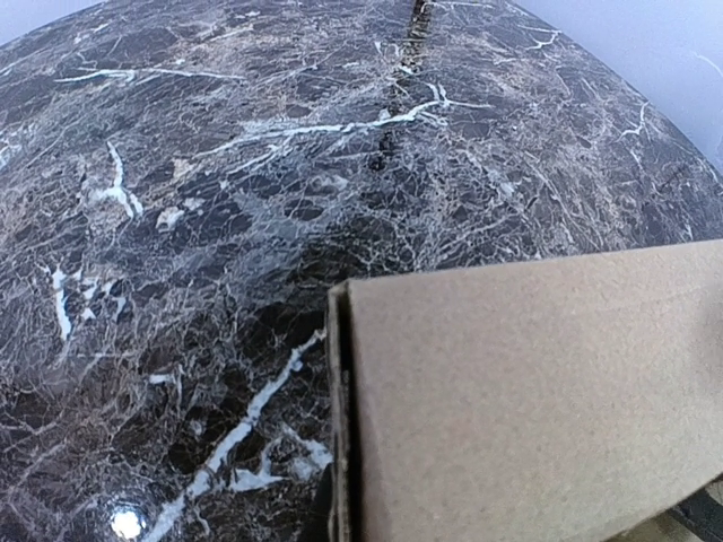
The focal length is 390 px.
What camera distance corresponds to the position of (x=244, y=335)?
159mm

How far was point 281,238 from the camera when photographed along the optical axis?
0.186m

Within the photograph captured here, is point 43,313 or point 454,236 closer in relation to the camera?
point 43,313

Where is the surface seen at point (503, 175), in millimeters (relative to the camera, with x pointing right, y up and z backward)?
(101, 65, -240)

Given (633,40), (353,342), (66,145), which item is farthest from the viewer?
(633,40)

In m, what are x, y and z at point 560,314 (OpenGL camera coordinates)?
(0.036, -0.007, -0.060)

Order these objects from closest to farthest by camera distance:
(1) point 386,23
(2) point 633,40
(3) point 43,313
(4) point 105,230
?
(3) point 43,313 < (4) point 105,230 < (1) point 386,23 < (2) point 633,40

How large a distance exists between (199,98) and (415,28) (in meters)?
0.239

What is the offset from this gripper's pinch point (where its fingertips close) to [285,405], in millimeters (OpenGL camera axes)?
(-29, 1, -55)

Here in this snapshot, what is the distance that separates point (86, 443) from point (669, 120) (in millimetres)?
694

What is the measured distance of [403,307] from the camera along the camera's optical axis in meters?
0.061

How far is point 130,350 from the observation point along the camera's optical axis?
14.6 cm

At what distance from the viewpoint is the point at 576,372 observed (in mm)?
54

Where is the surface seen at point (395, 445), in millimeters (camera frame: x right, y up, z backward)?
(6, -23, -48)

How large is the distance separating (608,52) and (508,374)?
2.081 feet

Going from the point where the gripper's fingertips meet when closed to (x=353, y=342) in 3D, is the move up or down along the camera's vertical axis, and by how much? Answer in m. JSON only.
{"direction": "up", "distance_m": 0.043}

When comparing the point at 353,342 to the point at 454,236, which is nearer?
the point at 353,342

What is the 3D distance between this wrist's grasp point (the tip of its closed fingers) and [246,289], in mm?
103

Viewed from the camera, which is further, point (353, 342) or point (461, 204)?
point (461, 204)

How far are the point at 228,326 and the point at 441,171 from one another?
0.155m

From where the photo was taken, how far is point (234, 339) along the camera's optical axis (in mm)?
158

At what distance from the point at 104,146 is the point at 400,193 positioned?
18.5 cm

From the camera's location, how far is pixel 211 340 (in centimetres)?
15.5

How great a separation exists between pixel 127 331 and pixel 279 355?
6.9 cm

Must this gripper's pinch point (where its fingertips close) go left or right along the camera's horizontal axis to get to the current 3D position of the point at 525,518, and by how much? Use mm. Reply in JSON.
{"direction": "right", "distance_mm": 21}

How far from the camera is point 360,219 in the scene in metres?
0.200

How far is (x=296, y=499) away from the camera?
12.9cm
